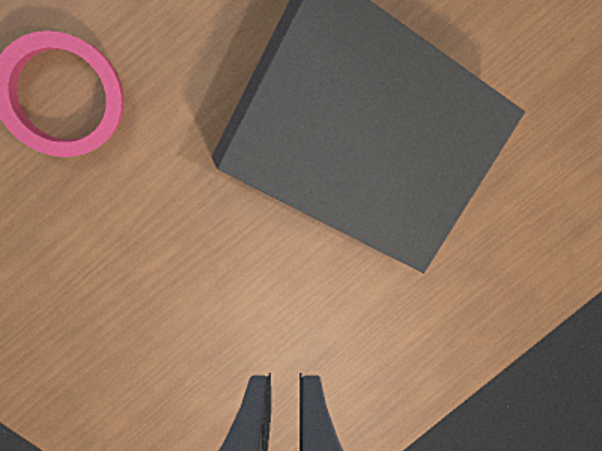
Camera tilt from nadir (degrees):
21
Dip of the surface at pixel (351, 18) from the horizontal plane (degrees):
0
